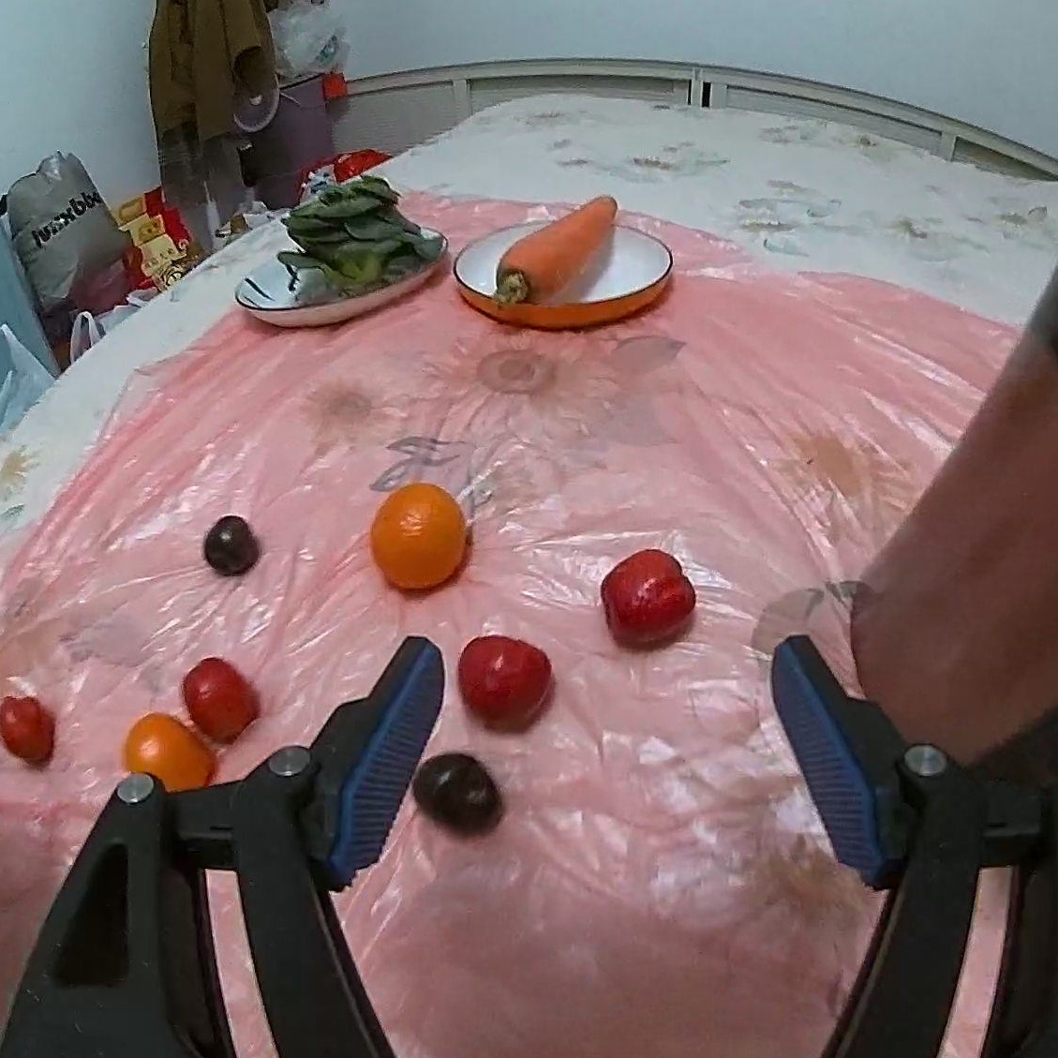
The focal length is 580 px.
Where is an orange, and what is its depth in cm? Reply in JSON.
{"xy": [420, 535], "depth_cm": 22.3}
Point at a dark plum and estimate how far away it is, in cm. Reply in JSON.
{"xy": [460, 793], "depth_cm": 15.6}
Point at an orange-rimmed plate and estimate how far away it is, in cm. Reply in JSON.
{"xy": [624, 291], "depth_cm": 40.1}
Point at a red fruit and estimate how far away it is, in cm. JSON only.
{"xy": [504, 678], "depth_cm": 18.1}
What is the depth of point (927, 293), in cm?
45.6
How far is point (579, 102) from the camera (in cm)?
103.4
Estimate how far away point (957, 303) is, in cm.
45.0
